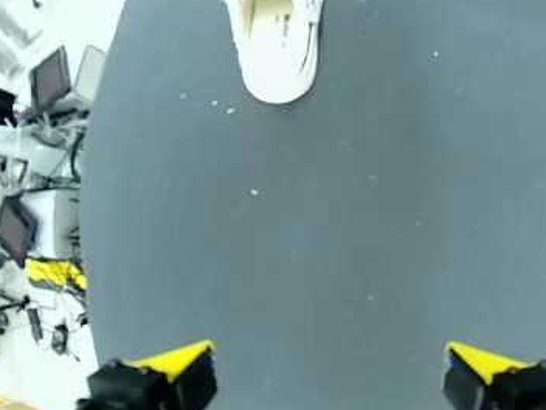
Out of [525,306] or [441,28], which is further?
[441,28]

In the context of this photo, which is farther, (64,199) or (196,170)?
(64,199)

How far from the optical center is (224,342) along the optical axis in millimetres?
336

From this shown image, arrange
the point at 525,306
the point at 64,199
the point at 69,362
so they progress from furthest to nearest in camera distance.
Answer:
1. the point at 69,362
2. the point at 64,199
3. the point at 525,306

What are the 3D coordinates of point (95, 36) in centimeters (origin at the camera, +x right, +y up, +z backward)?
(-94.5, 86.0, -133.0)

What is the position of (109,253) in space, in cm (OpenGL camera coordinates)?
(-20.8, -5.7, -37.0)

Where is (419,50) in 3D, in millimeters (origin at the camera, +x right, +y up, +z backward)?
(162, 183, -319)

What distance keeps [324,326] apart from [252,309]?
0.08 meters

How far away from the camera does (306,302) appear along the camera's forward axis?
32.3cm

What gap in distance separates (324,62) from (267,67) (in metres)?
0.07

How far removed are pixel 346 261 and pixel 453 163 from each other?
15.5cm

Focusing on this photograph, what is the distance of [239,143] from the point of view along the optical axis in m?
0.35

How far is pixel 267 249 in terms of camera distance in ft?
1.09

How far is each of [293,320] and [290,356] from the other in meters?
0.04

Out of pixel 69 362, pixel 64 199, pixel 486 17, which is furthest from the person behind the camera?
pixel 69 362

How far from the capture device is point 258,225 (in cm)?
33.7

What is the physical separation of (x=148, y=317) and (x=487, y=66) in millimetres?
507

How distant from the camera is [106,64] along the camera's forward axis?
1.305ft

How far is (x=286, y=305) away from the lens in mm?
326

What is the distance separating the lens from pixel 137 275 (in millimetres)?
360

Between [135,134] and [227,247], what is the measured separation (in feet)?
0.60

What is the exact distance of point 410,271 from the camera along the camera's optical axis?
305 mm

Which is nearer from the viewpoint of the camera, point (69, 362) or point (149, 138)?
point (149, 138)
